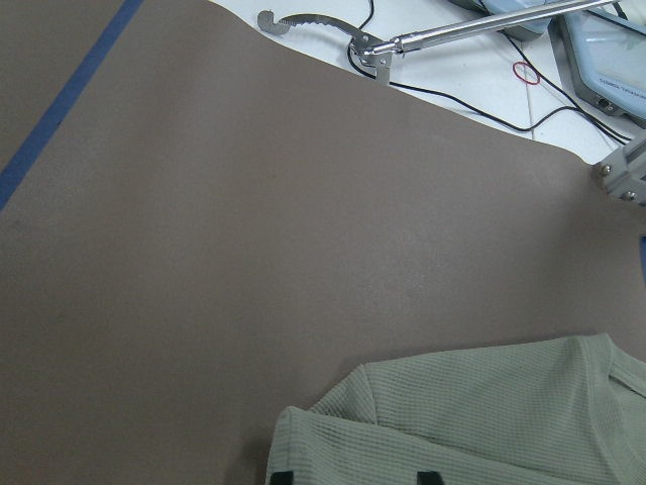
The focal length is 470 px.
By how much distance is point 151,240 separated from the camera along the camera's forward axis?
231 mm

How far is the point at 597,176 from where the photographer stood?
0.368 meters

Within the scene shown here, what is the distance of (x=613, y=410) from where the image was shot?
267mm

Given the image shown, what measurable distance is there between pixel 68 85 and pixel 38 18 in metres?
0.056

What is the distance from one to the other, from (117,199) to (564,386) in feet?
0.860

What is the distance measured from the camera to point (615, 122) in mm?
630

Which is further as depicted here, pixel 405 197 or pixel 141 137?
pixel 405 197

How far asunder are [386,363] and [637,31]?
2.614 ft

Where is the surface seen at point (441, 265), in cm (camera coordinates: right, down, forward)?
(7.1, 1.2, 28.1)

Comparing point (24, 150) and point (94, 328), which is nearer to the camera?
point (94, 328)

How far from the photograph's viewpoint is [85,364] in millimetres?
195

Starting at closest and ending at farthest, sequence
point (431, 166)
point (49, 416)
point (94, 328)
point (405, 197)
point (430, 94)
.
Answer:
1. point (49, 416)
2. point (94, 328)
3. point (405, 197)
4. point (431, 166)
5. point (430, 94)

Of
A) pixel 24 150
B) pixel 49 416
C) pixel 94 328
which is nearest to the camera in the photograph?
pixel 49 416

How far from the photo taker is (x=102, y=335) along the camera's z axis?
0.203 metres

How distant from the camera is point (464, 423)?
0.770 feet

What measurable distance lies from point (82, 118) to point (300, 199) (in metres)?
0.126

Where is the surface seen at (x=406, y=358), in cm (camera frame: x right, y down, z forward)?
(4.2, 5.8, 23.9)

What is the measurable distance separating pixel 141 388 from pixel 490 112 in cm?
50.2

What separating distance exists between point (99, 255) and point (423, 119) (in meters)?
0.237

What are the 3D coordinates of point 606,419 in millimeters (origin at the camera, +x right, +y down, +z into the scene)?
(159, 98, 263)

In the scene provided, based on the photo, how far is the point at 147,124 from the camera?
10.40 inches

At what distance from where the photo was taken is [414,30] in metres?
0.591
